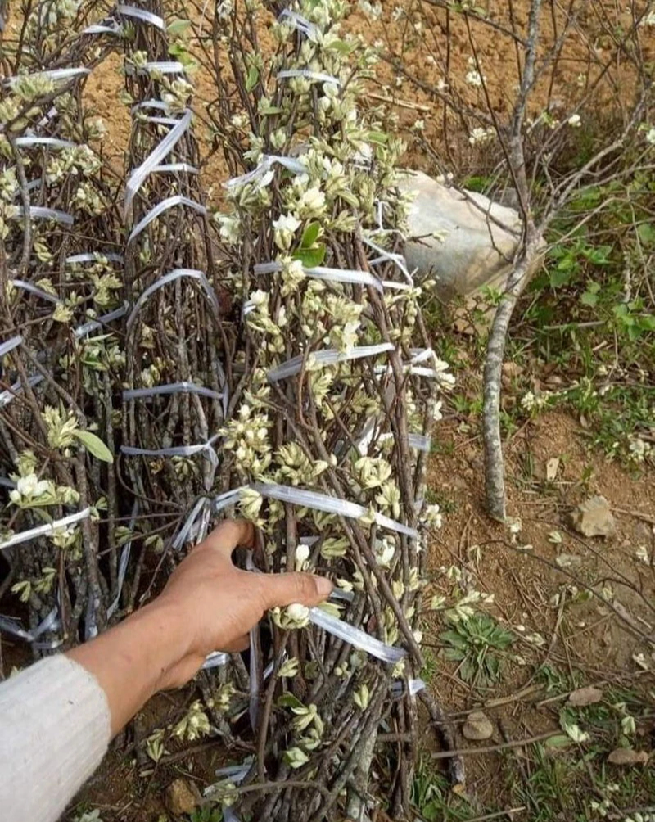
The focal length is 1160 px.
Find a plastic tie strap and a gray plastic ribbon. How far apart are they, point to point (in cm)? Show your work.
Plastic tie strap: at (328, 505), depth ≈ 114.2 cm
Gray plastic ribbon: at (327, 359), depth ≈ 115.3 cm
Offset in the image plane ≈ 14.4 cm
Depth offset = 115.3 − 114.2 = 1.1 cm
Straight-line distance = √(offset in the image plane² + depth offset²) = √(14.4² + 1.1²) = 14.4 cm
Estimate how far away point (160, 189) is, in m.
1.452
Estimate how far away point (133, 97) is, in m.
1.429
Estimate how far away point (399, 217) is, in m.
1.444
